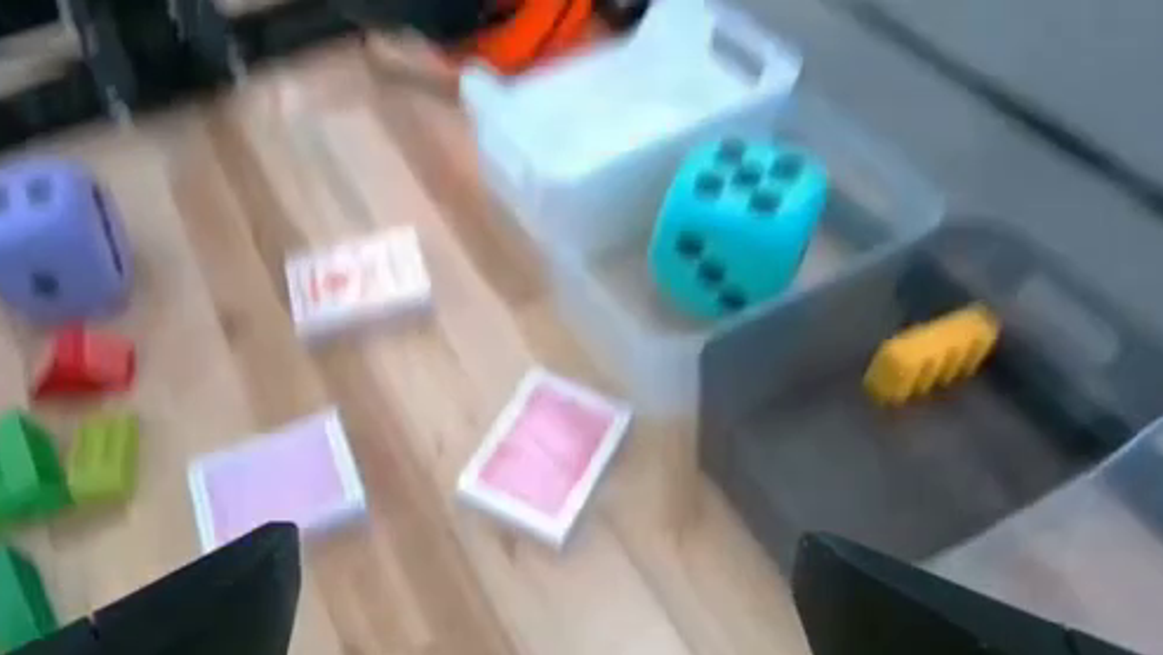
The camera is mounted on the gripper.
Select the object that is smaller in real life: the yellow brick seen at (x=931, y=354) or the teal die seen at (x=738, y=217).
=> the yellow brick
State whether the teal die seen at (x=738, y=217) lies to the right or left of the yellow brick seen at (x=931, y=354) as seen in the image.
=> left
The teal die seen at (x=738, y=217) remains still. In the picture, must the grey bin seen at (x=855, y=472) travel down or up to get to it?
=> up
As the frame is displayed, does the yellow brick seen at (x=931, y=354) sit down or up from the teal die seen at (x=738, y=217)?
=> down
